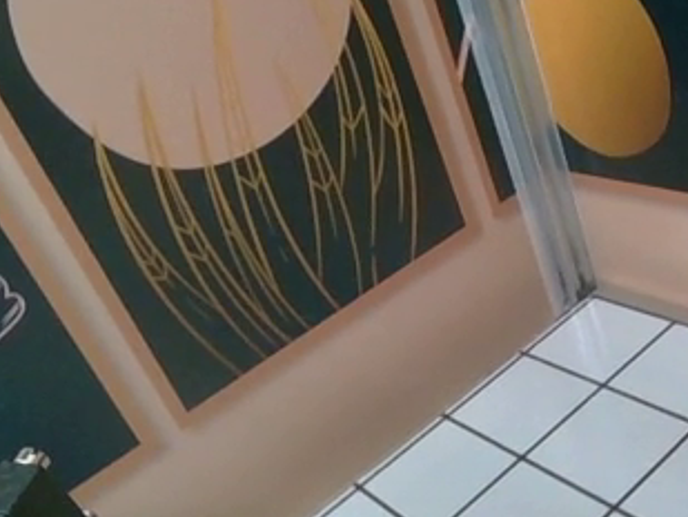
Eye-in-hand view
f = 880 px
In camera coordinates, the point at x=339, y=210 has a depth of 76.5 cm.
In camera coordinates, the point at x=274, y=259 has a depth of 74.4 cm.
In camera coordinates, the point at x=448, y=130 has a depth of 80.5 cm.
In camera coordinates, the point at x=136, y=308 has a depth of 69.4 cm.
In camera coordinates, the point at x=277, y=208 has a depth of 73.5 cm.
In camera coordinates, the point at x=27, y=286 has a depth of 65.2 cm.
